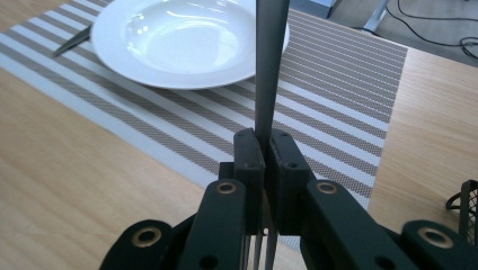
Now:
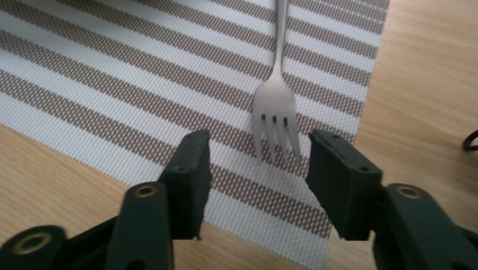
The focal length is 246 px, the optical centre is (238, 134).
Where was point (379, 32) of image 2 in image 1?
[387, 121]
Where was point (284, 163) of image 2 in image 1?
hidden
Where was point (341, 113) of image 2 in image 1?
[362, 172]
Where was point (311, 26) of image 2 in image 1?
[342, 114]
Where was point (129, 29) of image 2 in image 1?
[226, 107]
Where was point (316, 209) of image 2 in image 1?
hidden
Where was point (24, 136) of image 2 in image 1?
[166, 166]
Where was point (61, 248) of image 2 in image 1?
on the gripper
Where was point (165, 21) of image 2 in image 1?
[248, 104]
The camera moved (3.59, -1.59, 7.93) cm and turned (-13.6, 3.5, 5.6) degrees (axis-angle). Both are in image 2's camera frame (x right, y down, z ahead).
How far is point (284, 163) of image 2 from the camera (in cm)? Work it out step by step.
In image 1: hidden, so can't triangulate
Depth by eye ≈ 12.5 cm
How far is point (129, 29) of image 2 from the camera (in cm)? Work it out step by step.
In image 1: (226, 107)
Lens distortion: small
Corrected for the turn = (226, 107) rotated by (13.6, -3.5, -5.6) degrees = (204, 47)
Disparity in x = 204 - 129 = 75 px
Pixels from centre = 204 - 238 = -34 px
Depth = (focal length × move right - pixels from centre × move ahead) / disparity = (246 × 3.59 - (-34) × 7.93) / 75 = (883.14 - (-269.62)) / 75 = 1152.76 / 75 = 15.4 cm
